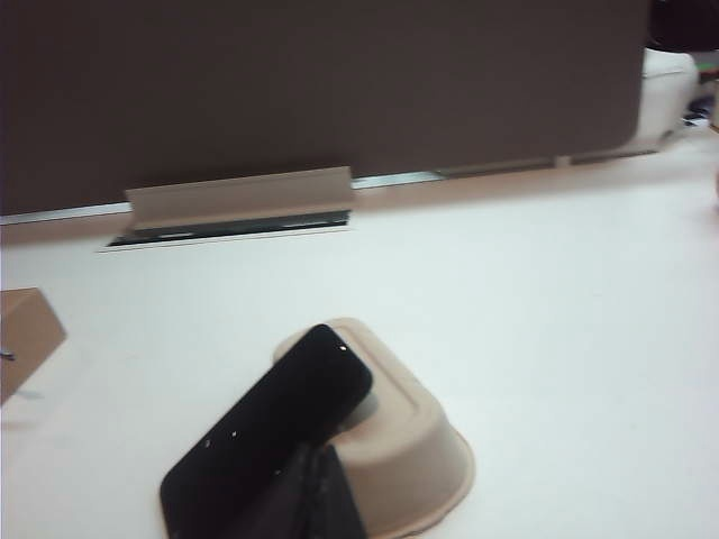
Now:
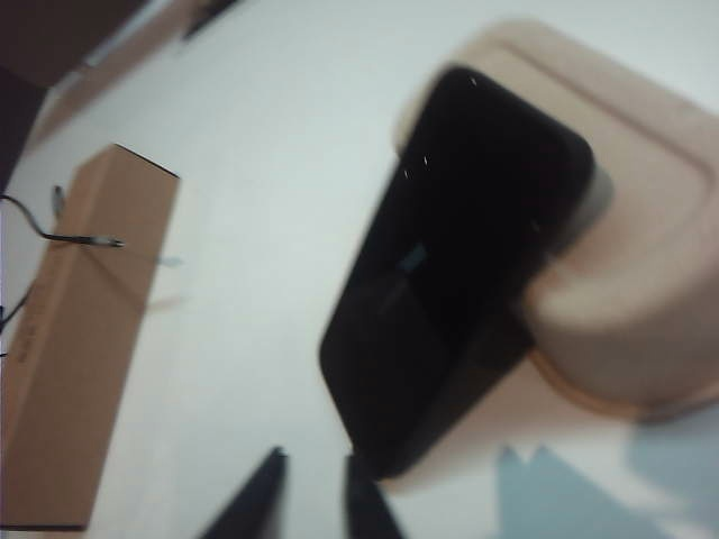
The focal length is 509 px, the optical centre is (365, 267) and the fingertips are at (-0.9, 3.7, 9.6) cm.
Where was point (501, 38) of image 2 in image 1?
[344, 325]
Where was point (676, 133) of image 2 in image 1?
[408, 388]
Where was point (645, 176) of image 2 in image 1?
[392, 402]
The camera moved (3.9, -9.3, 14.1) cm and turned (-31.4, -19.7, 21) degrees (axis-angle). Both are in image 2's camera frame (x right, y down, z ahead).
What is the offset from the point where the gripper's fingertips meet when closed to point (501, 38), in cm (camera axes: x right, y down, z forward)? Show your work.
Same point in image 1: (344, 325)
Lens distortion: too large to triangulate
Estimated depth ≈ 22.5 cm
Right of the camera = (x - centre x) · depth / focal length = (501 - 365) · 22.5 / 509 = 6.0 cm
Down from the camera = (y - centre y) · depth / focal length = (38 - 267) · 22.5 / 509 = -10.1 cm
From the fingertips = (right, down, depth) - fingertips = (6.0, -10.1, 22.5) - (-0.9, 3.7, 9.6) = (6.9, -13.8, 12.9) cm
Would the fingertips close on that exact spot? no
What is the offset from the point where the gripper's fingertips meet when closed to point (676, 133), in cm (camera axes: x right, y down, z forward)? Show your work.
Same point in image 1: (408, 388)
Lens distortion: small
With the camera's turn undone = (408, 388) rotated by (31.4, 19.7, -21) degrees = (594, 38)
Disparity in y = 38 - 133 = -95 px
Pixels from centre = 38 - 267 = -229 px
Depth = (focal length · move down - pixels from centre · move ahead) / disparity = (509 · (-9.3) - (-229) · 14.1) / (-95) = (-4733.7 - (-3228.9)) / (-95) = -1504.8 / (-95) = 15.8 cm
Right of the camera = (x - centre x) · depth / focal length = (676 - 365) · 15.8 / 509 = 9.7 cm
Down from the camera = (y - centre y) · depth / focal length = (133 - 267) · 15.8 / 509 = -4.2 cm
From the fingertips = (right, down, depth) - fingertips = (9.7, -4.2, 15.8) - (-0.9, 3.7, 9.6) = (10.6, -7.9, 6.2) cm
Would the fingertips close on that exact spot? no
